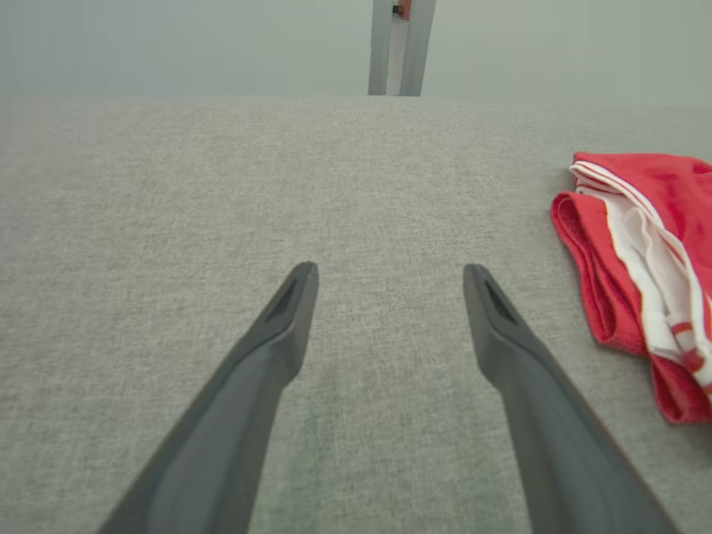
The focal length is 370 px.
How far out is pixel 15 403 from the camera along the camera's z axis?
127 mm

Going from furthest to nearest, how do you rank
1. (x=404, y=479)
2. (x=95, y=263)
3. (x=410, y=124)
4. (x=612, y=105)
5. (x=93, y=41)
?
1. (x=93, y=41)
2. (x=612, y=105)
3. (x=410, y=124)
4. (x=95, y=263)
5. (x=404, y=479)

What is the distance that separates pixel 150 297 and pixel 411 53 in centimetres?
61.1

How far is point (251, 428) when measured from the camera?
0.069 m

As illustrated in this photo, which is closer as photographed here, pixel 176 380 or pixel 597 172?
pixel 176 380

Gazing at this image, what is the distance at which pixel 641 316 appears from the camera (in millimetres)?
143

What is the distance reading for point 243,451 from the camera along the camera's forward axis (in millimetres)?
66

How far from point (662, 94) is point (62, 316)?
104.3cm

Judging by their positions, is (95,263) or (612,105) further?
(612,105)

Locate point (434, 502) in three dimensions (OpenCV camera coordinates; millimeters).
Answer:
(25, 73, 112)

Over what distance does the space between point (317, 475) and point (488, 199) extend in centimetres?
16.9

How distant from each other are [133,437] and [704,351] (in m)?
0.198

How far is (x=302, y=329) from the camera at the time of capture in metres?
0.088

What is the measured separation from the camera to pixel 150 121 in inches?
10.72

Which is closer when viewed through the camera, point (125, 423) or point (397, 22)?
point (125, 423)

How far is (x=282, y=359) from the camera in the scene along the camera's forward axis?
0.082 meters

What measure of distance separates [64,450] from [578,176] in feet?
0.870

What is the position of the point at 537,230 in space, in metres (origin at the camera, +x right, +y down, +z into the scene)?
(0.100, -0.020, 0.193)

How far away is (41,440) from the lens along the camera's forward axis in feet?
0.393

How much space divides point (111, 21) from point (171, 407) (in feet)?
2.044

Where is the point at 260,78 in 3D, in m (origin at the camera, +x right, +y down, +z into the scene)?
(-0.157, -0.313, 0.595)

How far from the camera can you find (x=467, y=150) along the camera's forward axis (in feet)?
0.827

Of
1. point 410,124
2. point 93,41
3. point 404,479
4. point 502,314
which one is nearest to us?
point 502,314
